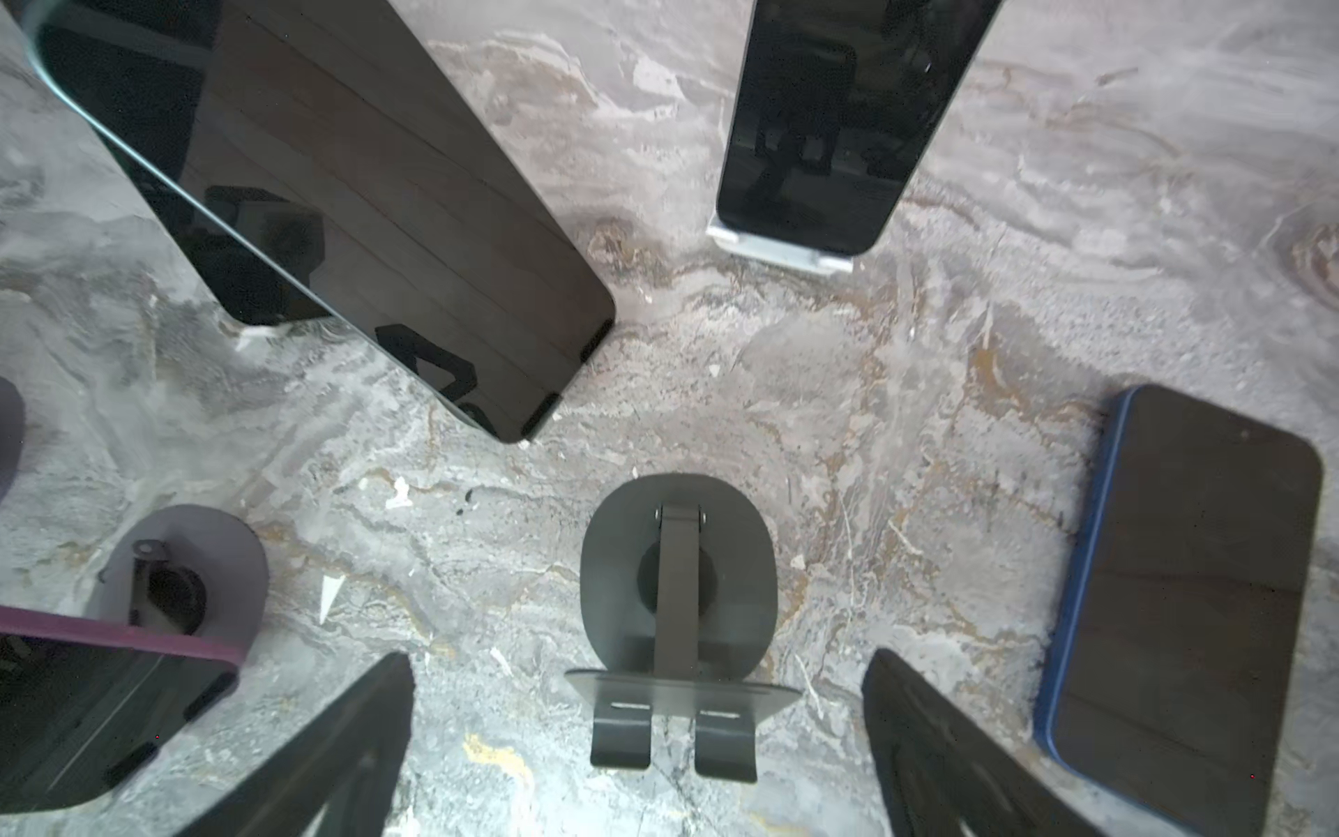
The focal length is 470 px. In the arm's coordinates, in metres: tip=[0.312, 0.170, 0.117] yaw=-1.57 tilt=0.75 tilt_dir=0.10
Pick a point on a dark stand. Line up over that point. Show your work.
Dark stand: at (678, 552)
Going straight down, the gripper lands at: (652, 622)
Offset right in the image ≈ 0.010 m
Offset up in the image ≈ 0.023 m
Image right, in the arm's axes = (cos(yaw), sin(yaw)) = (cos(-1.57), sin(-1.57)) = (0.001, -1.000)
Image up, in the arm's axes = (-sin(yaw), cos(yaw)) = (1.000, 0.001)
Move = offset right × image right + offset up × image up = 0.010 × (0.001, -1.000) + 0.023 × (1.000, 0.001) = (0.023, -0.010) m
New position = tip + move = (0.312, 0.170) + (0.023, -0.010) = (0.335, 0.160) m
Length of the move = √(0.023² + (-0.010)²) = 0.025 m
Already lined up (within 0.02 m)? 0.025 ≥ 0.02, so no
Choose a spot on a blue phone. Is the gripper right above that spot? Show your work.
Blue phone: at (1180, 601)
Going straight down, the gripper lands at: (652, 622)
Offset right in the image ≈ 0.200 m
Offset up in the image ≈ 0.004 m
Image right, in the arm's axes = (cos(yaw), sin(yaw)) = (cos(-1.57), sin(-1.57)) = (0.001, -1.000)
Image up, in the arm's axes = (-sin(yaw), cos(yaw)) = (1.000, 0.001)
Move = offset right × image right + offset up × image up = 0.200 × (0.001, -1.000) + 0.004 × (1.000, 0.001) = (0.004, -0.200) m
New position = tip + move = (0.312, 0.170) + (0.004, -0.200) = (0.316, -0.030) m
Length of the move = √(0.004² + (-0.200)²) = 0.200 m
Lined up (within 0.02 m)? 0.200 ≥ 0.02, so no
